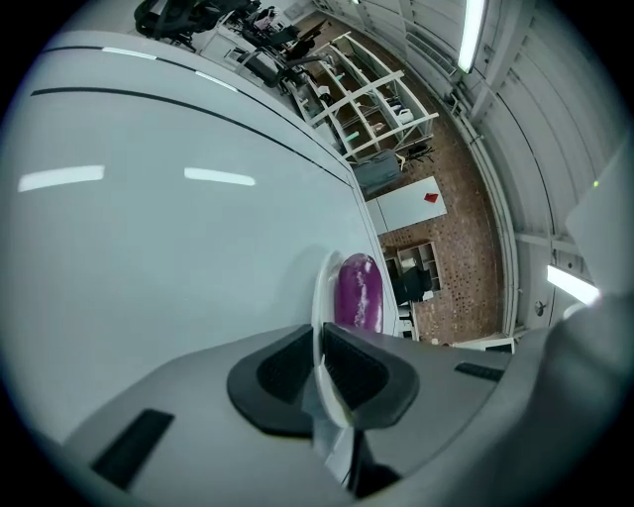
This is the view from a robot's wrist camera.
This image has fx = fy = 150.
Prompt: How far does the camera sit from point (286, 154) in centimeters?
Response: 15.8

Prompt: Can you tell how far point (259, 271) is from the camera in centimeters?
Response: 9.6

Prompt: i need the depth for point (303, 200)
I need it in centimeters.
Response: 16.4

Prompt: hey which is further back, point (386, 249) or point (193, 141)
Response: point (386, 249)

Prompt: How far back from the lens is point (255, 186) in centimeters?
Response: 11.0

Prompt: Compute the depth of point (266, 224) in camera coordinates. I need it in centimeters.
Response: 11.2

